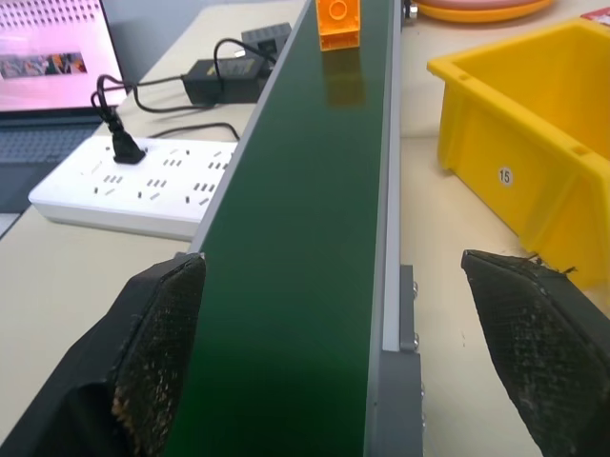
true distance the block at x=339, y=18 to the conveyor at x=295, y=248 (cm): 20.5
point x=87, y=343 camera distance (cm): 6.1
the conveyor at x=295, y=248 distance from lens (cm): 16.5
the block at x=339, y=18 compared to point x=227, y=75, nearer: block at x=339, y=18
